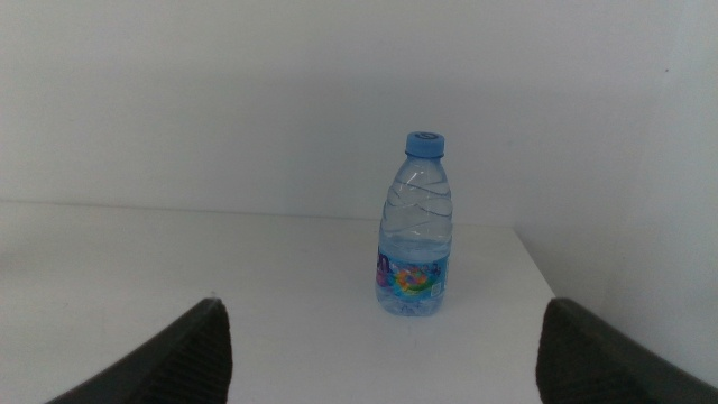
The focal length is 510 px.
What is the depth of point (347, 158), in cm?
63.4
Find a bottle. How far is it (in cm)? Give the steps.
Pixel: (415, 230)
Edges: (409, 314), (423, 133)
Size in pixels = √((423 − 409)² + (314 − 133)²) = 182 px
True size ≈ 16.5 cm
Distance = focal length × true size / size in pixels = 510 × 16.5 / 182 = 46.2 cm
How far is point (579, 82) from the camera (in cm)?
59.7
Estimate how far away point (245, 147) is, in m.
0.626
